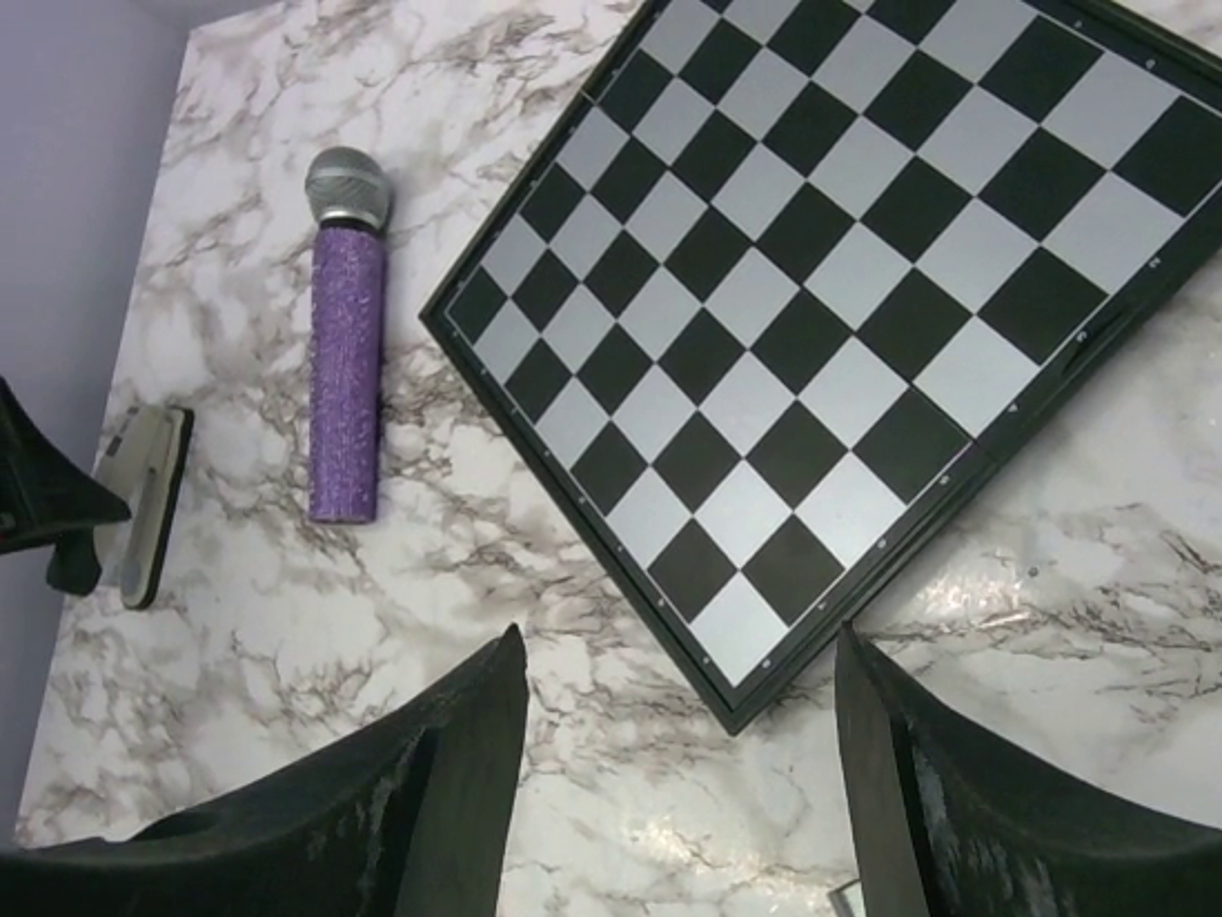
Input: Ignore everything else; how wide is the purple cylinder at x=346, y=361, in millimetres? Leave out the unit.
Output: 39
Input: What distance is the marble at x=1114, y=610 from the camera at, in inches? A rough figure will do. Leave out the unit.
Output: 13
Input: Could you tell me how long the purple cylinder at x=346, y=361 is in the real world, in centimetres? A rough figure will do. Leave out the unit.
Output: 18
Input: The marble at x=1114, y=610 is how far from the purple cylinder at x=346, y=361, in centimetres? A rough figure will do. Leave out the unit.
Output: 44
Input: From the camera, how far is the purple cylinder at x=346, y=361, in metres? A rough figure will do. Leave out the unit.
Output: 0.53
